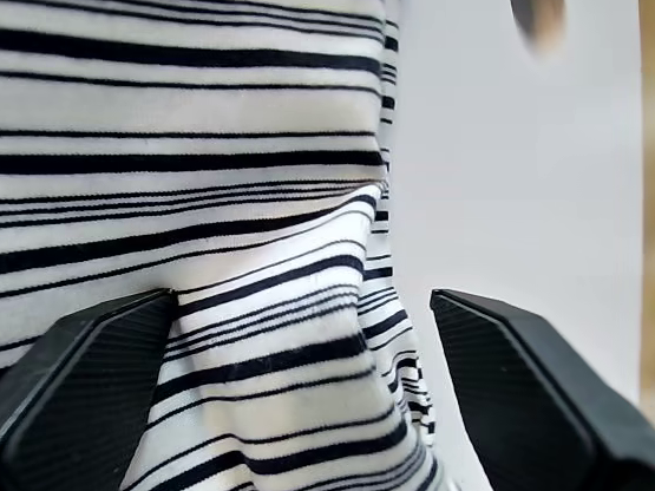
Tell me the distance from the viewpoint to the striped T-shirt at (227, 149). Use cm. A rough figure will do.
It's 9 cm away.
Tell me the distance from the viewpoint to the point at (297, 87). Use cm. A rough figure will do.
It's 10 cm away.
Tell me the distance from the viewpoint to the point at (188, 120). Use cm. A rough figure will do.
It's 9 cm away.
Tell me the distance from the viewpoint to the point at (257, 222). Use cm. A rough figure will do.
It's 10 cm away.
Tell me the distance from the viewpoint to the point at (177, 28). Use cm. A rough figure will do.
It's 8 cm away.
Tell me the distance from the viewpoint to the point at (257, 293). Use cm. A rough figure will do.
It's 9 cm away.
